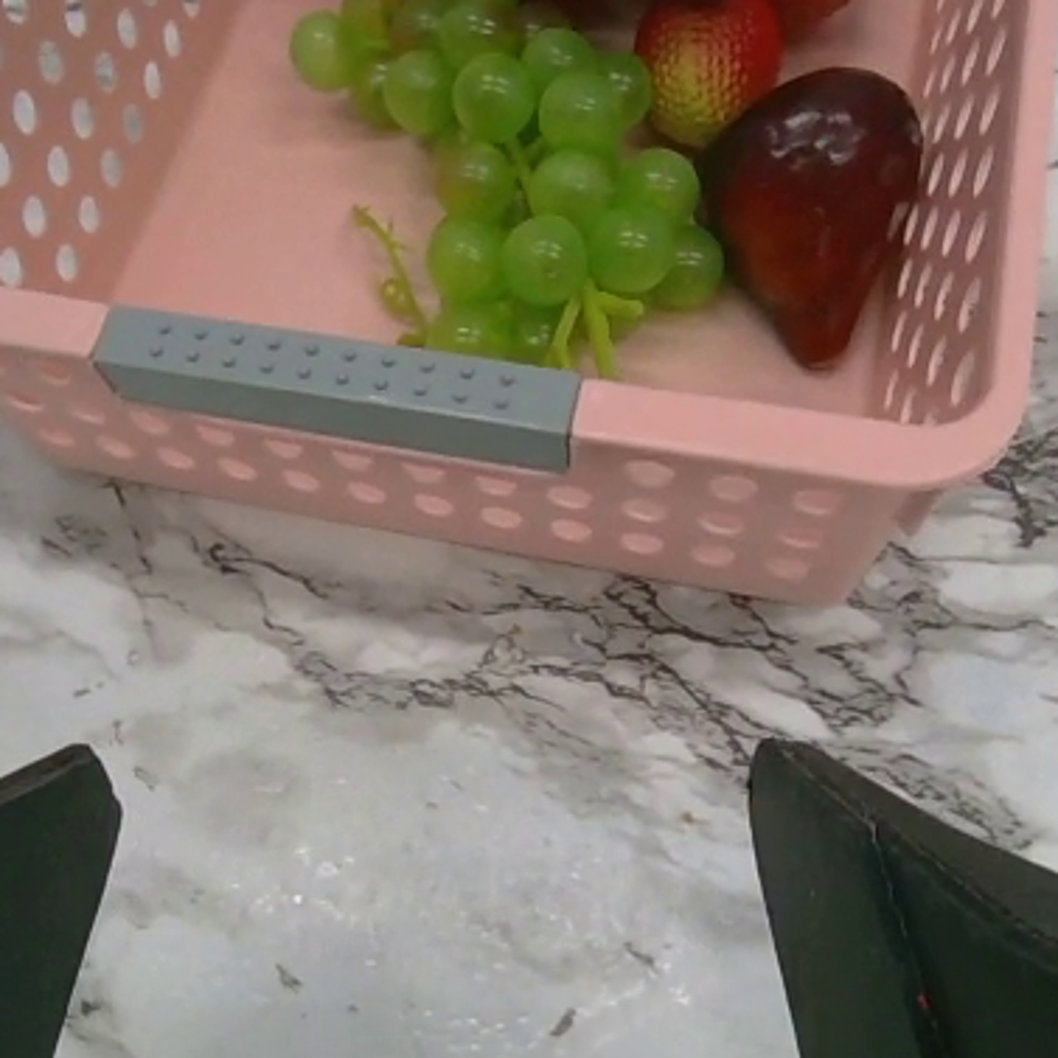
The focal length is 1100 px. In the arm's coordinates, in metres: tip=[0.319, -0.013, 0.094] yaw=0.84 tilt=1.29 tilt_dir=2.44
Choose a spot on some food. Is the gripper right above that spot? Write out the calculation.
Food: at (812, 181)
Where the gripper would land: (480, 880)
Gap right in the image ≈ 0.076 m
Gap up in the image ≈ 0.140 m
Image right, in the arm's axes = (cos(yaw), sin(yaw)) = (cos(0.84), sin(0.84)) = (0.667, 0.745)
Image up, in the arm's axes = (-sin(yaw), cos(yaw)) = (-0.745, 0.667)
Move = gap right * image right + gap up * image up = 0.076 * (0.667, 0.745) + 0.140 * (-0.745, 0.667) = (-0.054, 0.150) m
New position = tip + move = (0.319, -0.013) + (-0.054, 0.150) = (0.265, 0.137) m
Distance to move = sqrt((-0.054)^2 + 0.150^2) = 0.159 m
Lined up (within 0.02 m)? 0.159 >= 0.02, so no
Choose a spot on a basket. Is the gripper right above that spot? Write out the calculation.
Basket: at (88, 195)
Where the gripper would land: (480, 880)
Gap right in the image ≈ -0.094 m
Gap up in the image ≈ 0.163 m
Image right, in the arm's axes = (cos(yaw), sin(yaw)) = (cos(0.84), sin(0.84)) = (0.667, 0.745)
Image up, in the arm's axes = (-sin(yaw), cos(yaw)) = (-0.745, 0.667)
Move = gap right * image right + gap up * image up = -0.094 * (0.667, 0.745) + 0.163 * (-0.745, 0.667) = (-0.184, 0.039) m
New position = tip + move = (0.319, -0.013) + (-0.184, 0.039) = (0.135, 0.026) m
Distance to move = sqrt((-0.184)^2 + 0.039^2) = 0.188 m
Lined up (within 0.02 m)? 0.188 >= 0.02, so no
